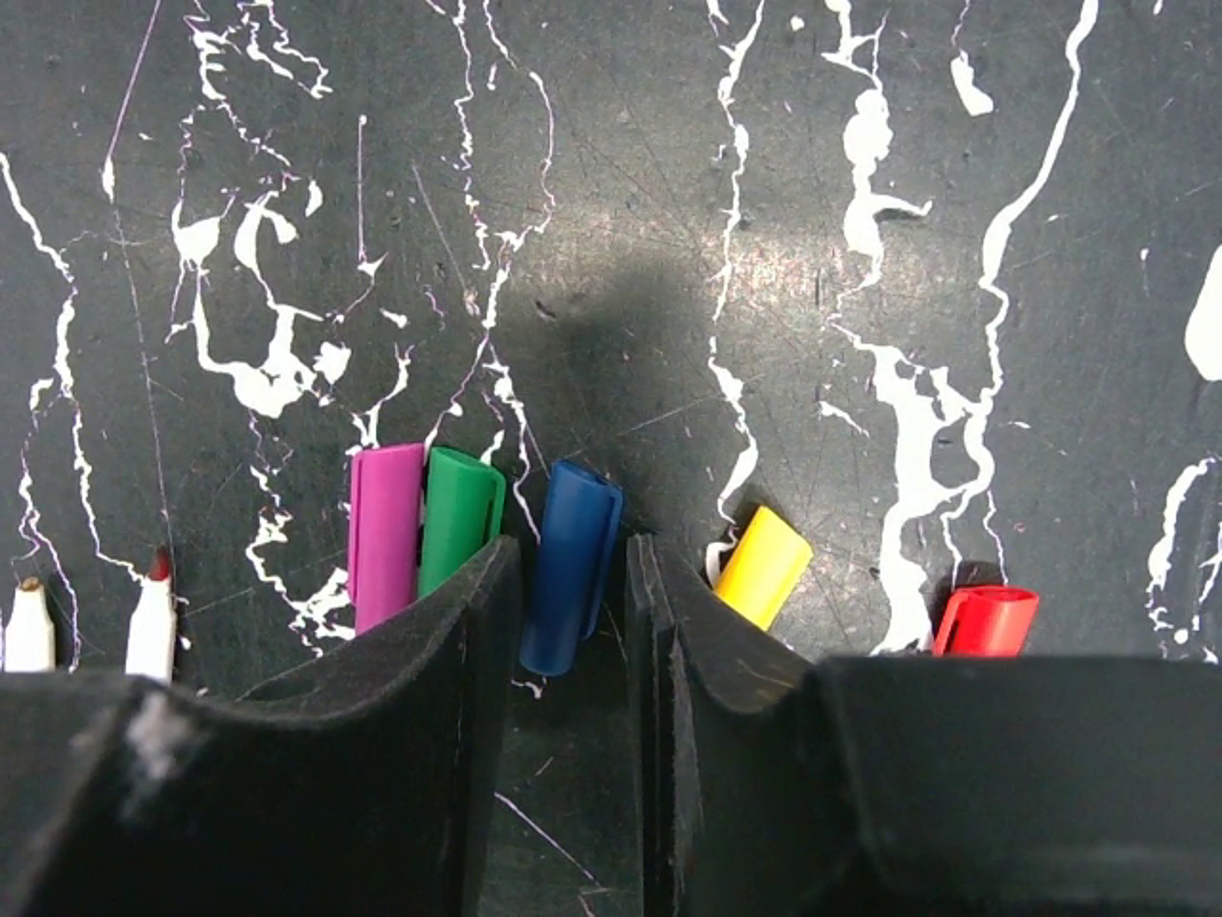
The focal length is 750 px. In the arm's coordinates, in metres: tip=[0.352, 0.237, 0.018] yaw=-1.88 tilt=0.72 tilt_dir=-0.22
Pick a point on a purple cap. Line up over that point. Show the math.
Purple cap: at (384, 530)
Going straight down, the gripper lands at: (571, 550)
Error right in the picture ≈ -0.035 m
Error up in the picture ≈ 0.006 m
Picture right, in the arm's axes = (cos(yaw), sin(yaw)) = (cos(-1.88), sin(-1.88)) = (-0.304, -0.953)
Picture up, in the arm's axes = (-sin(yaw), cos(yaw)) = (0.953, -0.304)
Move = error right · picture right + error up · picture up = -0.035 · (-0.304, -0.953) + 0.006 · (0.953, -0.304) = (0.016, 0.032) m
Target = tip + move = (0.352, 0.237) + (0.016, 0.032) = (0.368, 0.269) m
Distance to move = √(0.016² + 0.032²) = 0.036 m
Already lined up (within 0.02 m)? 0.036 ≥ 0.02, so no
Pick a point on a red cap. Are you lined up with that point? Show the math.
Red cap: at (986, 621)
Going straight down, the gripper lands at: (571, 550)
Error right in the picture ≈ 0.080 m
Error up in the picture ≈ -0.012 m
Picture right, in the arm's axes = (cos(yaw), sin(yaw)) = (cos(-1.88), sin(-1.88)) = (-0.304, -0.953)
Picture up, in the arm's axes = (-sin(yaw), cos(yaw)) = (0.953, -0.304)
Move = error right · picture right + error up · picture up = 0.080 · (-0.304, -0.953) + (-0.012) · (0.953, -0.304) = (-0.036, -0.073) m
Target = tip + move = (0.352, 0.237) + (-0.036, -0.073) = (0.316, 0.164) m
Distance to move = √((-0.036)² + (-0.073)²) = 0.081 m
Lined up (within 0.02 m)? 0.081 ≥ 0.02, so no
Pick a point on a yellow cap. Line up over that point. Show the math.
Yellow cap: at (760, 574)
Going straight down, the gripper lands at: (571, 550)
Error right in the picture ≈ 0.036 m
Error up in the picture ≈ -0.002 m
Picture right, in the arm's axes = (cos(yaw), sin(yaw)) = (cos(-1.88), sin(-1.88)) = (-0.304, -0.953)
Picture up, in the arm's axes = (-sin(yaw), cos(yaw)) = (0.953, -0.304)
Move = error right · picture right + error up · picture up = 0.036 · (-0.304, -0.953) + (-0.002) · (0.953, -0.304) = (-0.013, -0.034) m
Target = tip + move = (0.352, 0.237) + (-0.013, -0.034) = (0.339, 0.203) m
Distance to move = √((-0.013)² + (-0.034)²) = 0.036 m
Already lined up (within 0.02 m)? 0.036 ≥ 0.02, so no
